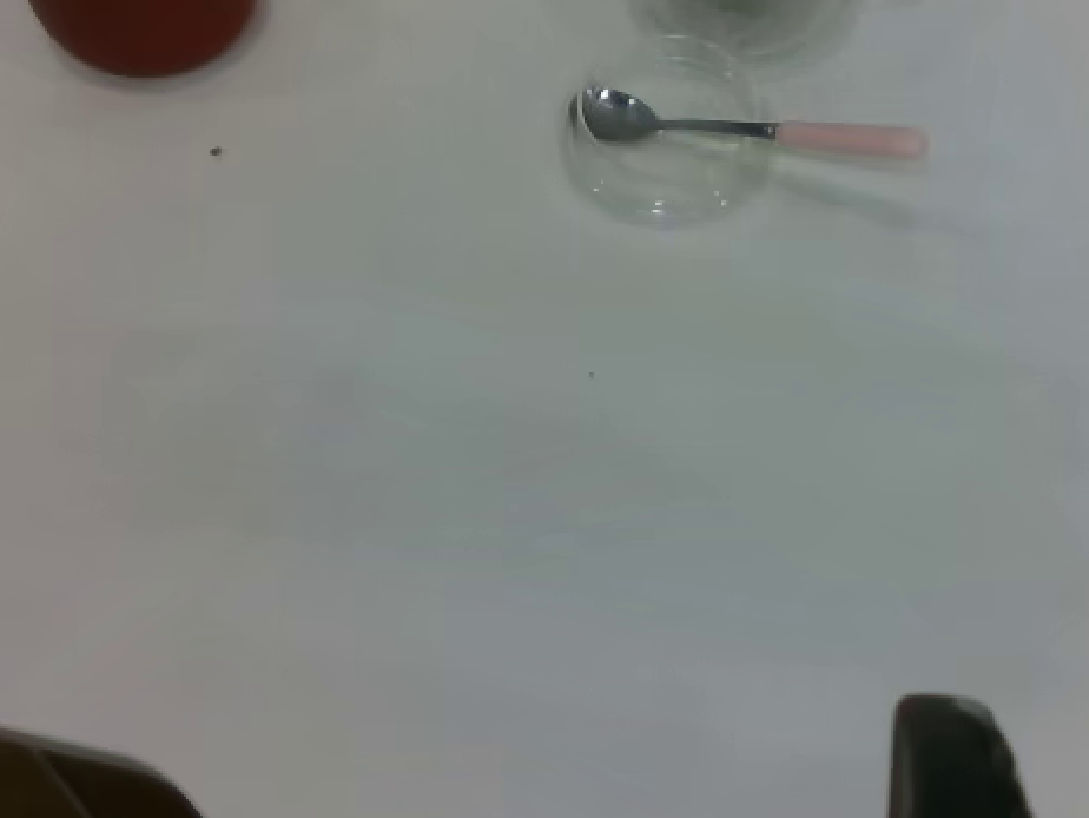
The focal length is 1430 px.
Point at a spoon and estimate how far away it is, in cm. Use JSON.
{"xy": [616, 119], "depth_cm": 59.5}
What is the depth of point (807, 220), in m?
0.578
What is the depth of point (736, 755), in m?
0.471
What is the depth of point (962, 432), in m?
0.530
